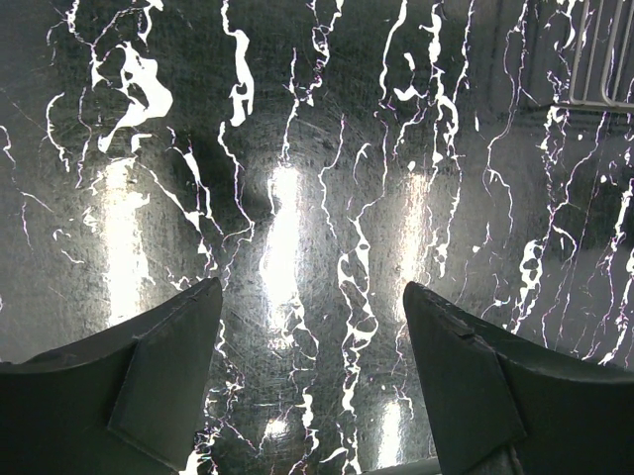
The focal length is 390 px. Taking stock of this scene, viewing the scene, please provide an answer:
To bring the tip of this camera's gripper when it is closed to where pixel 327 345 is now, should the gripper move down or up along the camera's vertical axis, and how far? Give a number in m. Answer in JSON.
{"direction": "down", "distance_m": 0.058}

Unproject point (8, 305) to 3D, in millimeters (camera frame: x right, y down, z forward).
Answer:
(-174, 36, 215)

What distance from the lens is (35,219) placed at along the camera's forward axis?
209 millimetres

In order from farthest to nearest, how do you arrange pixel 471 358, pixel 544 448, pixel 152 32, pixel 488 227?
1. pixel 488 227
2. pixel 152 32
3. pixel 471 358
4. pixel 544 448

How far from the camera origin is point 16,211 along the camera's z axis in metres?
0.20

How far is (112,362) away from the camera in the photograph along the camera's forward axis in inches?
2.79

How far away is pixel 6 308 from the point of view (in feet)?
0.70

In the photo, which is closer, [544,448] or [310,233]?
[544,448]

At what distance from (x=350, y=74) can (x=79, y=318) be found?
22.2cm

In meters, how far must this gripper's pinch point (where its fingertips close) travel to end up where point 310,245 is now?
0.11

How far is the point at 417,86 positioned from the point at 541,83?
0.11 m

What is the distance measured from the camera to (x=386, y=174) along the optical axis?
26.6cm

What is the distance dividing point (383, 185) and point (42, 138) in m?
0.20

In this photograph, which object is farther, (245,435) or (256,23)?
(245,435)

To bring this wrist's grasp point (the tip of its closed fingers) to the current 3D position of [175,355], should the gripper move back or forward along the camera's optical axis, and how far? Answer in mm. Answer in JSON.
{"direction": "back", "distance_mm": 49}

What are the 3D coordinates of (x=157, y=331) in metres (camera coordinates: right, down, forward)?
(-0.038, 0.021, 0.092)

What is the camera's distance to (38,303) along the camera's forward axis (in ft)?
0.72

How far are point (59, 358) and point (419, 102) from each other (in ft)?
0.82

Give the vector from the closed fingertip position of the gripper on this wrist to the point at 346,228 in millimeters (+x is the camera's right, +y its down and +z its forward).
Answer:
(21, -28, 117)

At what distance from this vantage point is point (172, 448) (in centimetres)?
10.0

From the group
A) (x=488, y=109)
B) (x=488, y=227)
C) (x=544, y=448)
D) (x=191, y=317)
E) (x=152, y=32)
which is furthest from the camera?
(x=488, y=227)

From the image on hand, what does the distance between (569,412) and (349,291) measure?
0.23 meters

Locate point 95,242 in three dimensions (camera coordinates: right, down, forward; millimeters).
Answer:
(-128, 1, 221)

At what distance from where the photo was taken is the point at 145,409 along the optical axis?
0.08 m

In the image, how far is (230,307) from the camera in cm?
25.5

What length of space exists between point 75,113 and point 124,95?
1.04 inches

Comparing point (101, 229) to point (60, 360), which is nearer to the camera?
point (60, 360)
